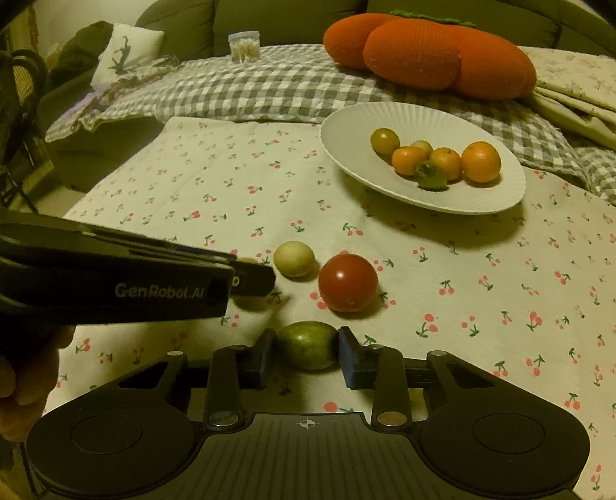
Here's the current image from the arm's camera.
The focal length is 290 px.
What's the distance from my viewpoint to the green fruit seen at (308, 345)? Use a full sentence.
From the viewpoint of this photo, the green fruit seen at (308, 345) is 124 mm away.
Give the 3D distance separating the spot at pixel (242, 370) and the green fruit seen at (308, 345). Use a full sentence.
The 3D distance between the spot at pixel (242, 370) and the green fruit seen at (308, 345) comes to 40 mm.
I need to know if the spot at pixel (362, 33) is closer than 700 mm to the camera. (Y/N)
Y.
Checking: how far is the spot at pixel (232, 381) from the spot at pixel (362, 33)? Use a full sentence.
The actual distance between the spot at pixel (232, 381) and the spot at pixel (362, 33) is close to 414 mm.
